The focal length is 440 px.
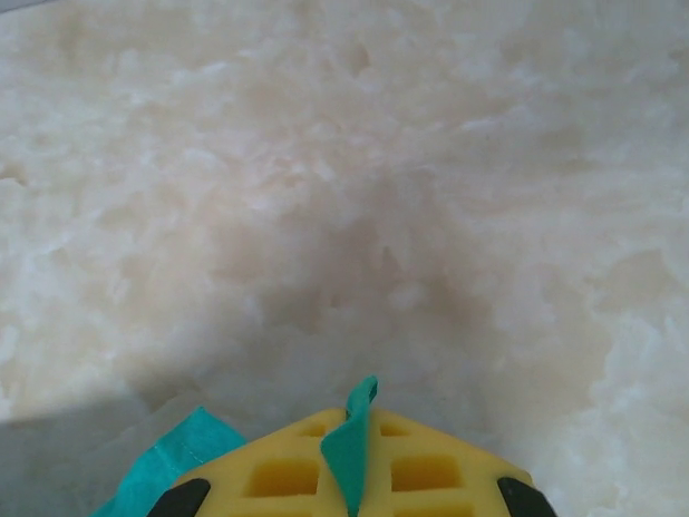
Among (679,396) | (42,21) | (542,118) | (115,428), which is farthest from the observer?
(42,21)

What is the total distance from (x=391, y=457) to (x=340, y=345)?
14.9 cm

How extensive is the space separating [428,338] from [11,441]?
0.800 feet

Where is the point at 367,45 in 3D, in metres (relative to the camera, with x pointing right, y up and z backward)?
(0.012, 0.116, -0.239)

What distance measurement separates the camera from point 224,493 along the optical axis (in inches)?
2.37

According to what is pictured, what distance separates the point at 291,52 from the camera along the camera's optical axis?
247mm

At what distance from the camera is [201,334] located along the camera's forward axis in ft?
0.769

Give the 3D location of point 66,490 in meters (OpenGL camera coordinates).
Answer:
(-0.153, -0.128, -0.237)

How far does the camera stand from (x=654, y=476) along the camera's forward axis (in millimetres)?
186

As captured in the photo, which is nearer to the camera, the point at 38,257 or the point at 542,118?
the point at 542,118

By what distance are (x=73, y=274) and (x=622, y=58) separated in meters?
0.316

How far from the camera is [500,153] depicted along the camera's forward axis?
217 mm

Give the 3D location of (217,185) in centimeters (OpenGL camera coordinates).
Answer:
(-7.0, 4.0, -24.4)

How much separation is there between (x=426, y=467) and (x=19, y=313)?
0.279 metres

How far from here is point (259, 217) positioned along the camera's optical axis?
237mm

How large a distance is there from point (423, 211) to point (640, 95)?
0.382ft

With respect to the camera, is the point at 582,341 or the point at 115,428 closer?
the point at 582,341

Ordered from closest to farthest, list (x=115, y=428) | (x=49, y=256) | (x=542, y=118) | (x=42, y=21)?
(x=542, y=118) < (x=115, y=428) < (x=49, y=256) < (x=42, y=21)

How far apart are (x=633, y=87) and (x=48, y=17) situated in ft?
1.133

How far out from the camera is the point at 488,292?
0.688 feet

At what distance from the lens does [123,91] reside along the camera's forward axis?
0.868ft

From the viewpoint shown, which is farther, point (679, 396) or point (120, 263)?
point (120, 263)

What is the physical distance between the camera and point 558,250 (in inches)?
8.12
